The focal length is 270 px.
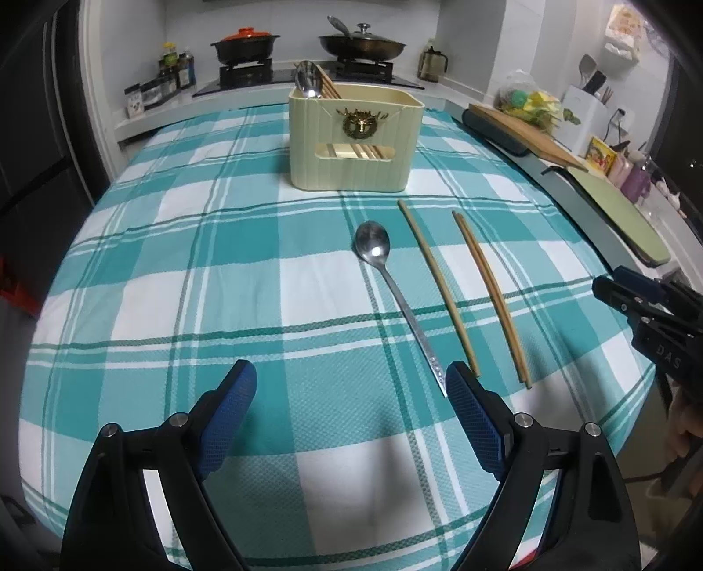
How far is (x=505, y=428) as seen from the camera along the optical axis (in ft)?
0.217

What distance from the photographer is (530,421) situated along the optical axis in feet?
0.217

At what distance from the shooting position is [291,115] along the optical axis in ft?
0.855

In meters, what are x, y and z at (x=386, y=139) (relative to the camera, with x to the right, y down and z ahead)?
(0.044, -0.179, 0.282)

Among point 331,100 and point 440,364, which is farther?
point 331,100

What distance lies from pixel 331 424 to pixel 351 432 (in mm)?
15

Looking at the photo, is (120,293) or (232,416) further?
(120,293)

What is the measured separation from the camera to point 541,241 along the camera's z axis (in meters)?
0.321

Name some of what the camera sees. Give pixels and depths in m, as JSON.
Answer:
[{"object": "single wooden chopstick", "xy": [440, 284], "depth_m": 0.247}, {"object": "metal spoon", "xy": [396, 294], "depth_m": 0.240}, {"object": "cream utensil holder", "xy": [354, 143], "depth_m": 0.284}, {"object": "teal checked tablecloth", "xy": [220, 246], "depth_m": 0.260}]

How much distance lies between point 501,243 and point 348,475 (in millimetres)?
307

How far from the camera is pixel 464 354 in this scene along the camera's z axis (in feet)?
0.679

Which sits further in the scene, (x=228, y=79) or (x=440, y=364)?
(x=228, y=79)

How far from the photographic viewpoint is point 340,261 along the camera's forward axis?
0.849 feet

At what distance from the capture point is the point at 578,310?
0.811 feet

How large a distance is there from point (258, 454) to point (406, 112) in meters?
0.351

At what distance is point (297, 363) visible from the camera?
0.637 feet

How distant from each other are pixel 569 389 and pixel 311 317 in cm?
25.6

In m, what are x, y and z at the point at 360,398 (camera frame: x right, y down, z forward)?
(0.008, 0.075, 0.180)
